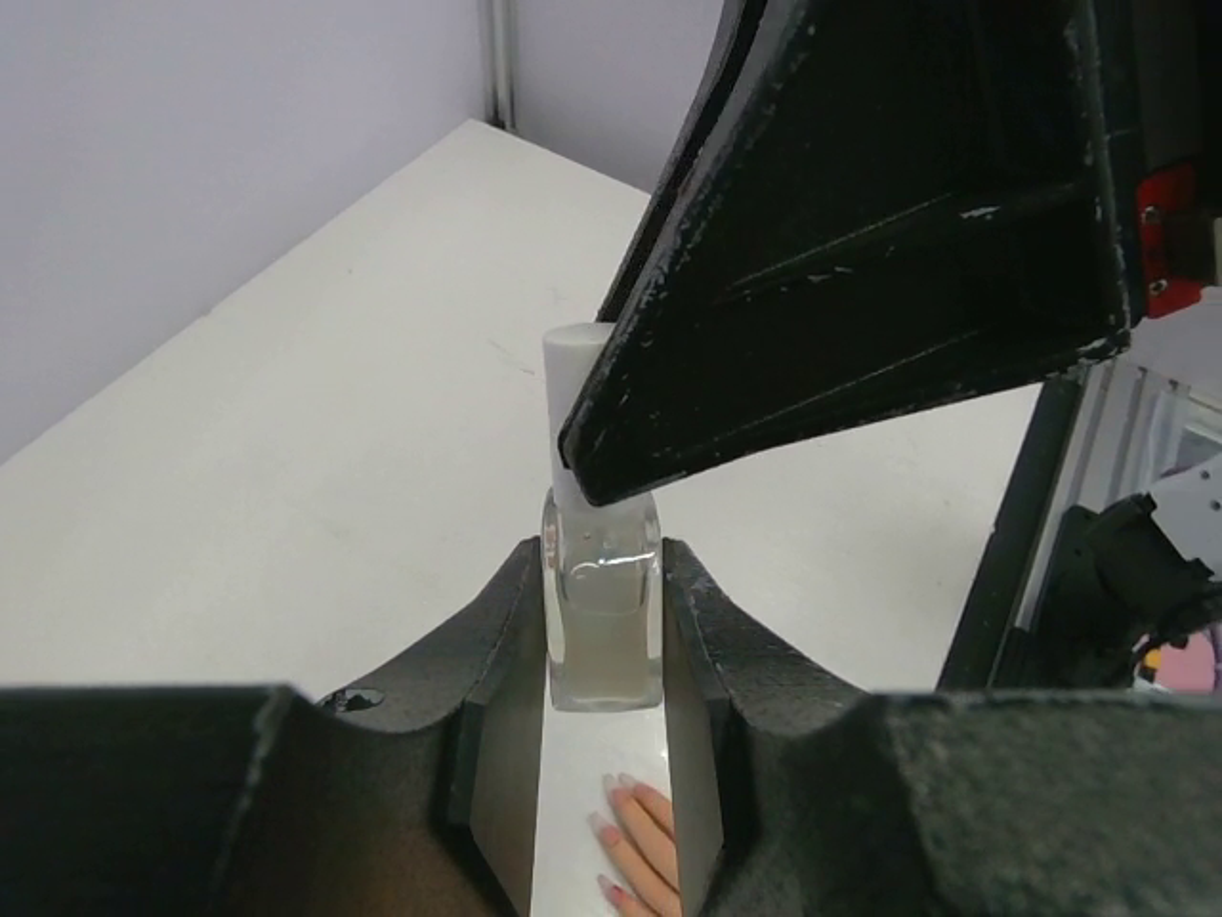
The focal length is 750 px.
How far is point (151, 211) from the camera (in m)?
0.603
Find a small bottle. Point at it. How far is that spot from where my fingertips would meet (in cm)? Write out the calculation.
Where the fingertips would meet: pixel (606, 556), depth ≈ 14.9 cm
Small bottle: pixel (600, 549), depth ≈ 12.6 cm
Ahead = object depth - fingertip depth = 12.6 - 14.9 = -2.3 cm
Right of the fingertips ≈ -0.1 cm
Down from the fingertips ≈ -0.4 cm
Total distance = √(ahead² + right² + down²) = √((-2.3)² + (-0.1)² + (-0.4)²) = 2.3 cm
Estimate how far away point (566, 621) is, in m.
0.128
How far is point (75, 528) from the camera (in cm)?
55.9
